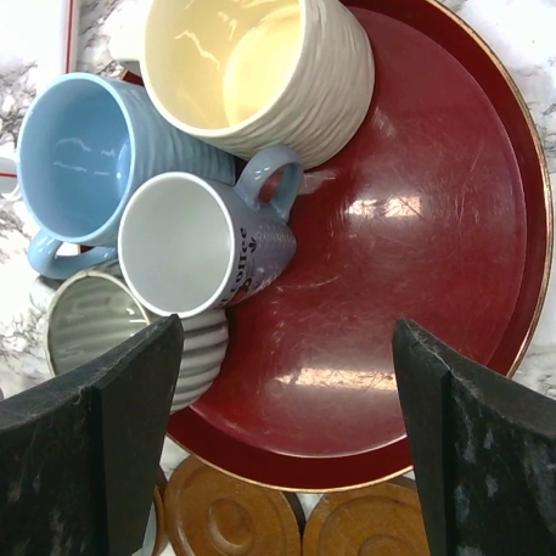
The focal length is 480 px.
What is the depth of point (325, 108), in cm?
22.8
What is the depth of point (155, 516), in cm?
34.0
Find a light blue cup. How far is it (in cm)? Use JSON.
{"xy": [96, 139], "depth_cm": 29.8}
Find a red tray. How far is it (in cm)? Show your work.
Pixel: (423, 224)
Opposite edges: (313, 491), (467, 25)
Span in the image = √((467 - 313)² + (491 - 25)²) = 491 px
Actual span ≈ 26.1 cm
Depth = focal length · actual span / span in the image = 480 · 26.1 / 491 = 25.5 cm
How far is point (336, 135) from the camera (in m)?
0.256
